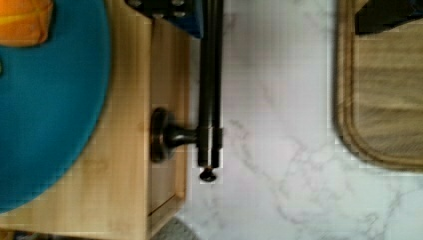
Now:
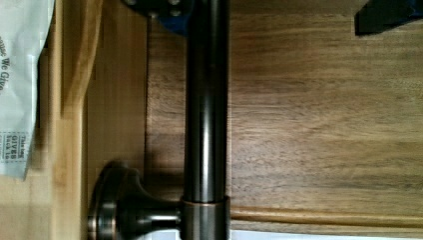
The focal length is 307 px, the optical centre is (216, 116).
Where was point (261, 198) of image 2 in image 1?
out of view
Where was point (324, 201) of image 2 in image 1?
out of view
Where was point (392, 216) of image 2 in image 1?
out of view
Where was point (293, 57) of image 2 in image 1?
out of view
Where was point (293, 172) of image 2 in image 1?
out of view
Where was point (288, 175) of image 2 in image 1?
out of view
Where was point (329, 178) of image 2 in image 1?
out of view
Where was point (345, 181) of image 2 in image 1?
out of view
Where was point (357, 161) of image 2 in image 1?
out of view
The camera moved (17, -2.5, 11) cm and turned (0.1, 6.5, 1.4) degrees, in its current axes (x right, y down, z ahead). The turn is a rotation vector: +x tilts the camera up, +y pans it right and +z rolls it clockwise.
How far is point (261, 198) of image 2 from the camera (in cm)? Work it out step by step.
In image 1: out of view, so can't triangulate
Estimated depth ≈ 21.9 cm
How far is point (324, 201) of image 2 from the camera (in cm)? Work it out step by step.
In image 1: out of view, so can't triangulate
Estimated depth ≈ 21.6 cm
